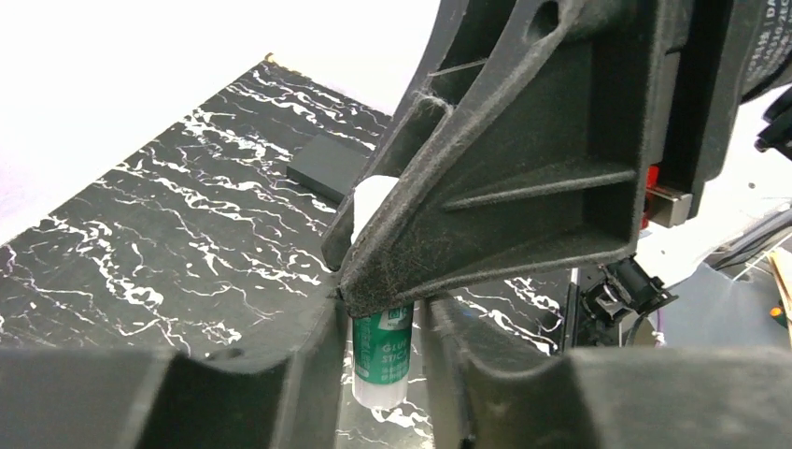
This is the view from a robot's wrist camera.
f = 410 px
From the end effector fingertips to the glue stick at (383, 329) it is 3.3 cm.
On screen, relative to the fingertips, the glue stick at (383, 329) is lower.
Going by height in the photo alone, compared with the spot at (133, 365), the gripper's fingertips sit higher.
